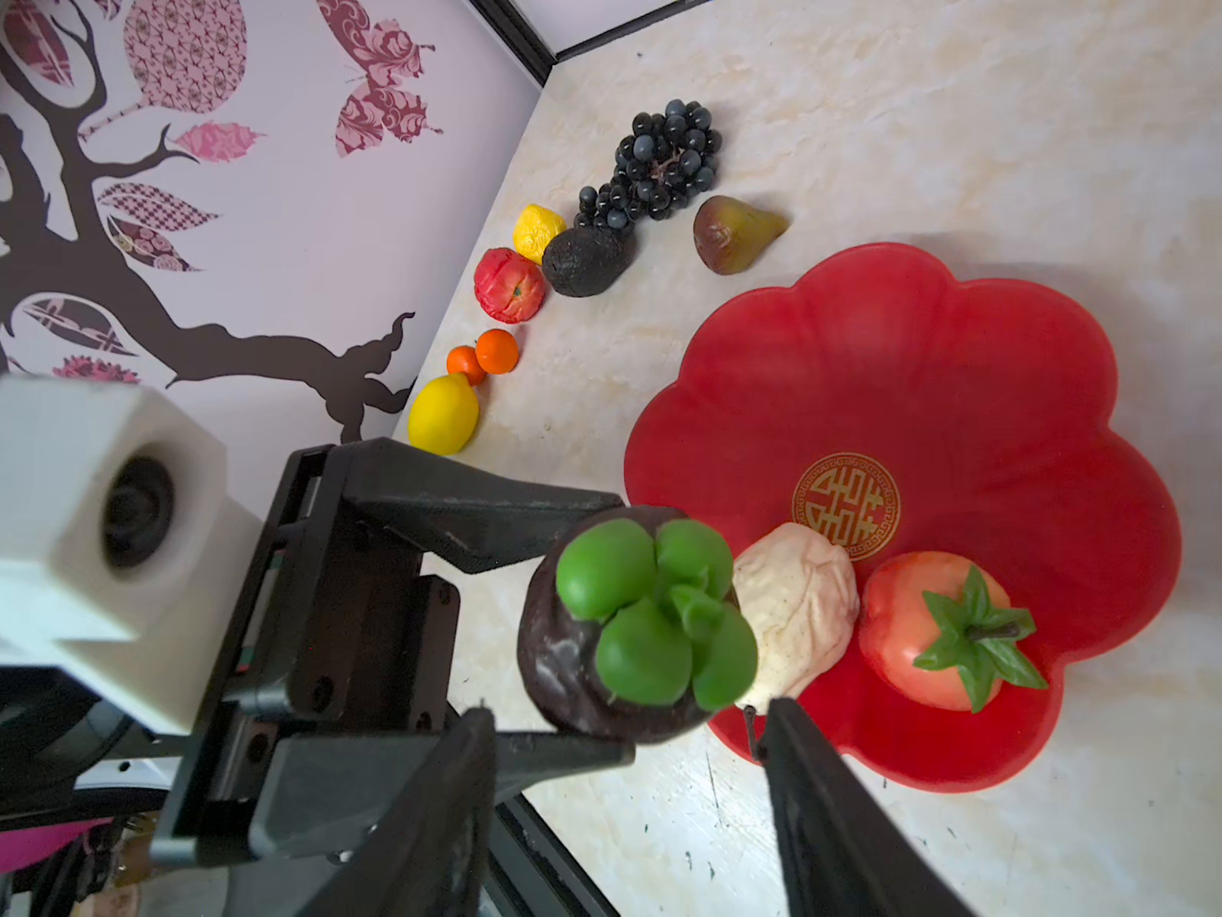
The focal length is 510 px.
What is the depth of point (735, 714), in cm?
25.6
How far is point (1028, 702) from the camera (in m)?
0.195
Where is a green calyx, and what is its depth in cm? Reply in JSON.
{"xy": [971, 629], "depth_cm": 19.9}
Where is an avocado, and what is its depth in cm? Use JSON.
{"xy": [586, 262], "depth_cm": 46.0}
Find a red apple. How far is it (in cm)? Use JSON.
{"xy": [510, 284], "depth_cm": 51.5}
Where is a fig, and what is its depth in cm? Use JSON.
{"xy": [732, 233], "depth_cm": 36.7}
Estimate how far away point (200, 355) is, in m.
0.576
